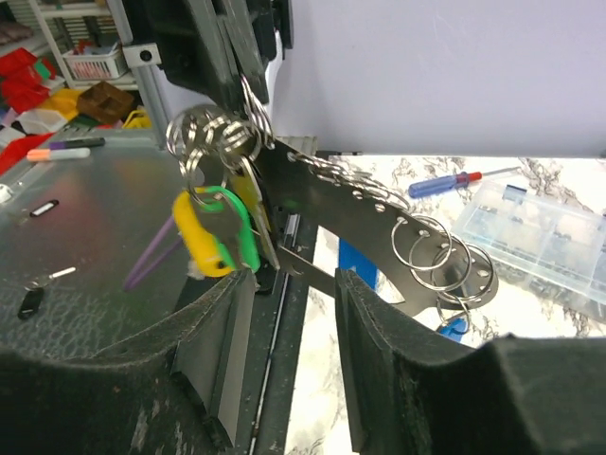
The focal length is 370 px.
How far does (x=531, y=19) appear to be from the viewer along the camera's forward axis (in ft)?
1.83

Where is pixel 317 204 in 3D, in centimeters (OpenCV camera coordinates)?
(0.5, -1.1, 15.4)

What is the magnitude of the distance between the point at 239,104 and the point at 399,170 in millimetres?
539

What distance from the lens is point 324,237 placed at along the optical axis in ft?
1.72

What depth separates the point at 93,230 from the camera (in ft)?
1.86

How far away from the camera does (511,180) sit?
1.949 feet

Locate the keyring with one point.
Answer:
(438, 255)

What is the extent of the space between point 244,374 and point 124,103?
2245 mm

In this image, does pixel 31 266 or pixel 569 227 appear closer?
pixel 569 227

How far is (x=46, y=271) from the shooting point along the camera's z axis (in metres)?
0.51

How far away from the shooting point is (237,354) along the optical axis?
118 mm

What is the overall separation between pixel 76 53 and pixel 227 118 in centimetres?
258.0

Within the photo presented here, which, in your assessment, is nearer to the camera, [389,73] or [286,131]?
[389,73]

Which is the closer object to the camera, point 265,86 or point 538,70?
point 265,86

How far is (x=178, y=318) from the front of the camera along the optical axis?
0.09m

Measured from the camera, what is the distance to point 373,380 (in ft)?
0.22

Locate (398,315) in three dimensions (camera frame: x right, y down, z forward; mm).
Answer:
(23, 21, 94)

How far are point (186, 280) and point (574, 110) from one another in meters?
0.70

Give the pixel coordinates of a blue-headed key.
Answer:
(454, 327)
